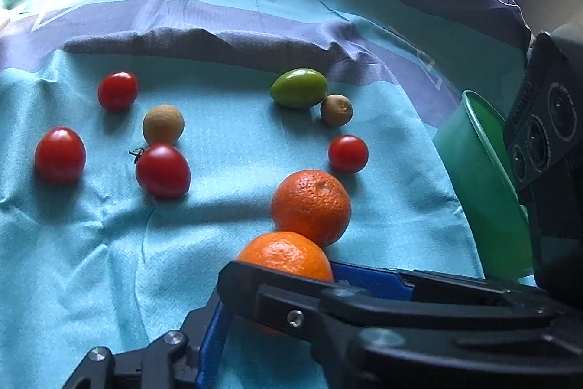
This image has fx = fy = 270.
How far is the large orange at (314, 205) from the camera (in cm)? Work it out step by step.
True span ≈ 4.0 cm
Edge pixels: (276, 190), (349, 220)
Apparent span = sqrt((349 - 276)^2 + (220 - 190)^2) = 79 px
Depth = focal length * true span / apparent span = 270 * 4.0 / 79 = 13.7 cm
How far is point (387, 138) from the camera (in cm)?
20.5
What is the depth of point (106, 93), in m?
0.125
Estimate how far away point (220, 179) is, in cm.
14.9
